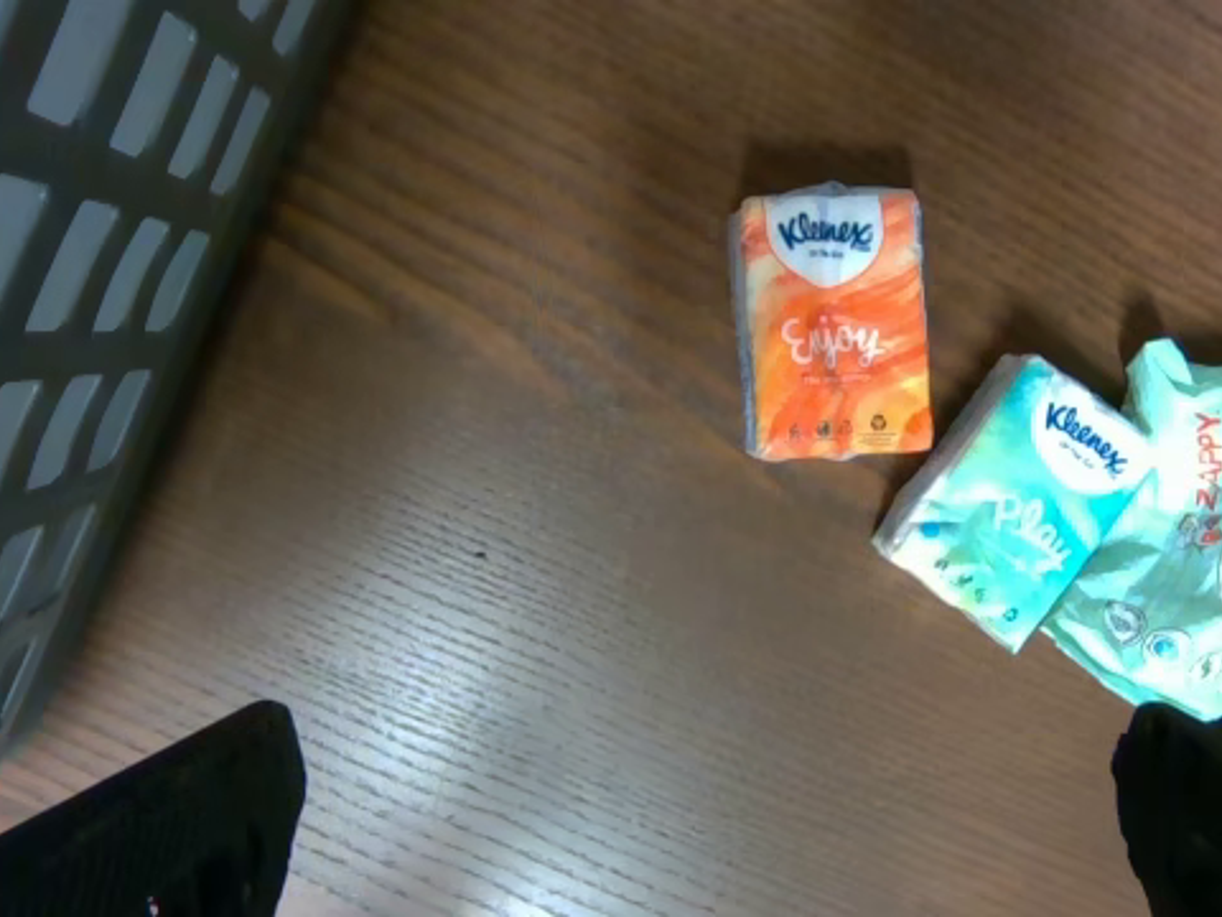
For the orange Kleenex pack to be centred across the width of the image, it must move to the left.
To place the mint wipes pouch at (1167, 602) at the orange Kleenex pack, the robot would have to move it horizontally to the left in the image.
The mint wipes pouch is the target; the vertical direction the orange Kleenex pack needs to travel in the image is down.
